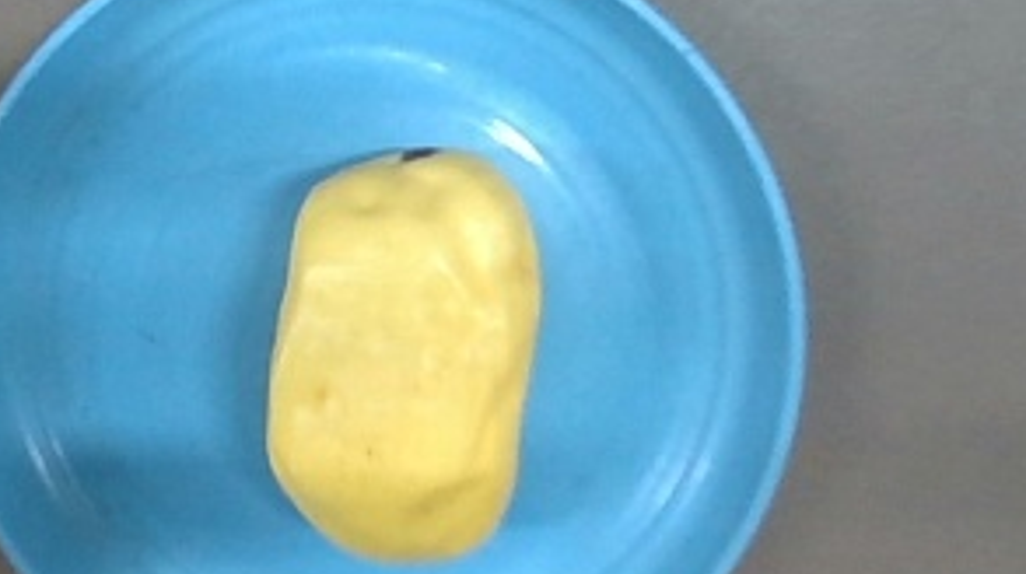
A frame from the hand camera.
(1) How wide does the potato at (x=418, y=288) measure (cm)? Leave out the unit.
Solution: 5.4
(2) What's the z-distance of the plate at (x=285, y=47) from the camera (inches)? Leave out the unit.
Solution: 12.4
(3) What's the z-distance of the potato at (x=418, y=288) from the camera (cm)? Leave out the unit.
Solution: 28.3
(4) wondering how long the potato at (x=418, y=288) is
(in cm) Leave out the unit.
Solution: 8.9
